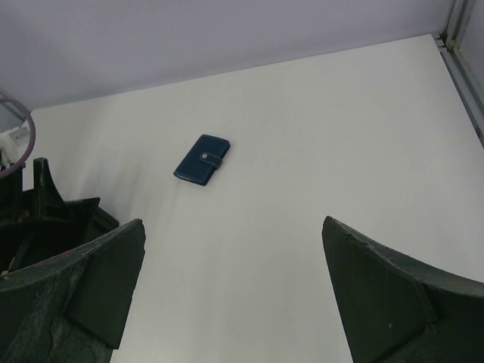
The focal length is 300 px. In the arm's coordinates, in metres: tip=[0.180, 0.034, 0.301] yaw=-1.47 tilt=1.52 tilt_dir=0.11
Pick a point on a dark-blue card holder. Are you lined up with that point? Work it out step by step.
Dark-blue card holder: at (202, 160)
Where the gripper would land if lowered straight down: (301, 333)
Offset right in the image ≈ -0.148 m
Offset up in the image ≈ 0.303 m
Image right, in the arm's axes = (cos(yaw), sin(yaw)) = (cos(-1.47), sin(-1.47)) = (0.101, -0.995)
Image up, in the arm's axes = (-sin(yaw), cos(yaw)) = (0.995, 0.101)
Move = offset right · image right + offset up · image up = -0.148 · (0.101, -0.995) + 0.303 · (0.995, 0.101) = (0.287, 0.178) m
Goal = tip + move = (0.180, 0.034) + (0.287, 0.178) = (0.467, 0.212) m
Distance to move = √(0.287² + 0.178²) = 0.338 m
Lined up (within 0.02 m)? 0.338 ≥ 0.02, so no
